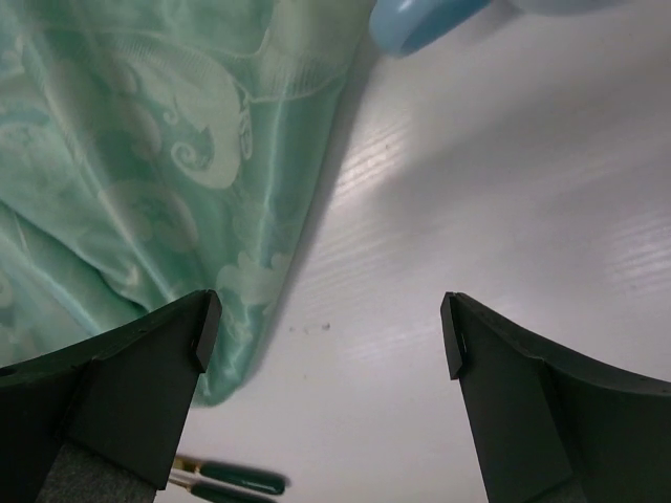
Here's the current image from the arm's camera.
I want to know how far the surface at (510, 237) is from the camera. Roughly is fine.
212 mm
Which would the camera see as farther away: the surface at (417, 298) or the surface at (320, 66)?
the surface at (417, 298)
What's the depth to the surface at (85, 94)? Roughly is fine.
254 mm
